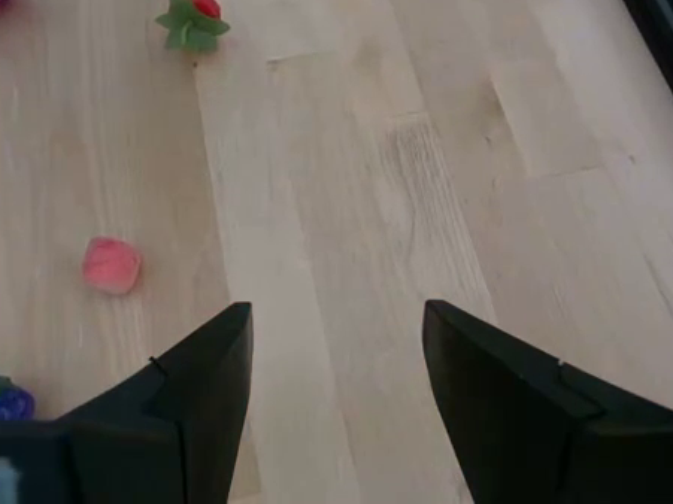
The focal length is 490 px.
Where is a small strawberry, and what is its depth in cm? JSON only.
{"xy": [193, 21], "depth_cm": 29.7}
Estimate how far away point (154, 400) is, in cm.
6.3
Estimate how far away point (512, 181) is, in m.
0.288
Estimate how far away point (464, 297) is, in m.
0.266
